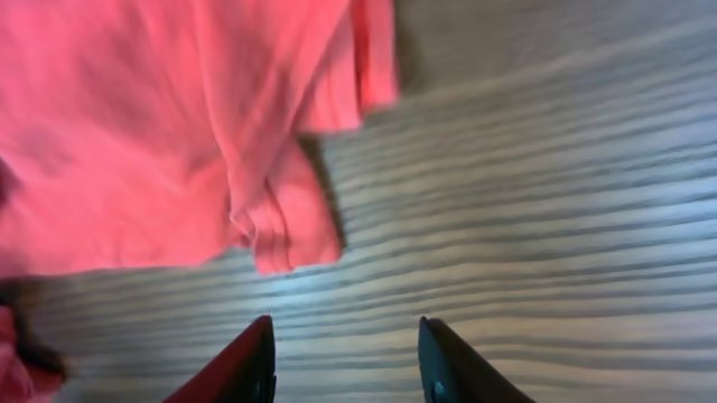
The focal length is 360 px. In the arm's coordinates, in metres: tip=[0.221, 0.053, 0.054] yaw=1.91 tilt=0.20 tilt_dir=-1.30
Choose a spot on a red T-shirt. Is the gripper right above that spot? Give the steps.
Red T-shirt: pixel (168, 133)
Spot straight below the gripper: (386, 221)
Error right in the image ≈ -0.088 m
Error up in the image ≈ 0.036 m
Image right, in the arm's axes = (cos(yaw), sin(yaw)) = (cos(1.91), sin(1.91)) = (-0.333, 0.943)
Image up, in the arm's axes = (-sin(yaw), cos(yaw)) = (-0.943, -0.333)
Move = error right * image right + error up * image up = -0.088 * (-0.333, 0.943) + 0.036 * (-0.943, -0.333) = (-0.005, -0.095) m
Goal = tip + move = (0.221, 0.053) + (-0.005, -0.095) = (0.216, -0.042) m
Distance to move = sqrt((-0.005)^2 + (-0.095)^2) = 0.095 m
Lined up (within 0.02 m)? 0.095 >= 0.02, so no
